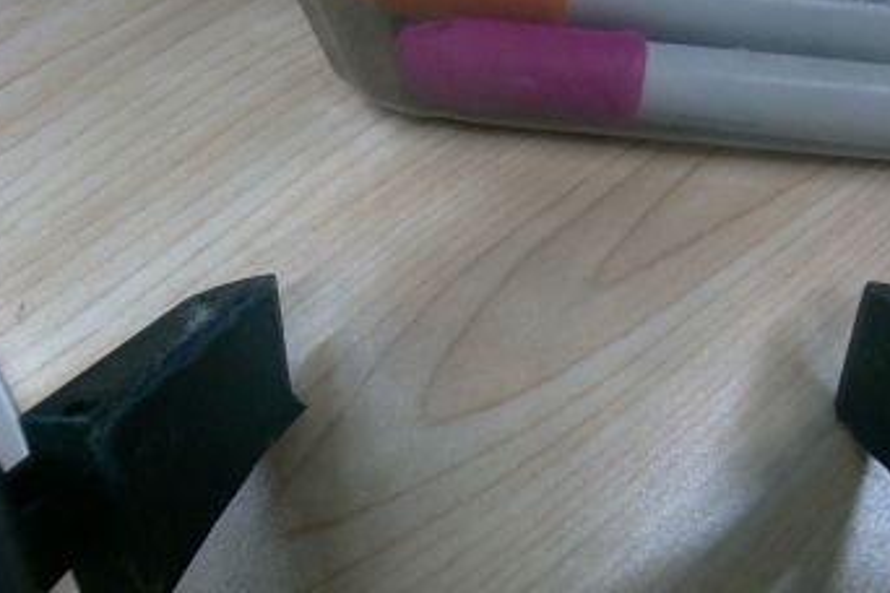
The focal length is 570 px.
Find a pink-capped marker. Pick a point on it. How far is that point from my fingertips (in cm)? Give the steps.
Where the fingertips would meet: pixel (558, 318), depth ≈ 11.4 cm
Pink-capped marker: pixel (480, 66), depth ≈ 10.5 cm
Forward = object depth - fingertip depth = 10.5 - 11.4 = -0.9 cm
Right of the fingertips ≈ -1.5 cm
Down from the fingertips ≈ -4.8 cm
Total distance = √(forward² + right² + down²) = √((-0.9)² + (-1.5)² + (-4.8)²) = 5.1 cm
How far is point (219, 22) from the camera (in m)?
0.135
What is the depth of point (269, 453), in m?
0.095
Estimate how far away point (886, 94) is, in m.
0.105
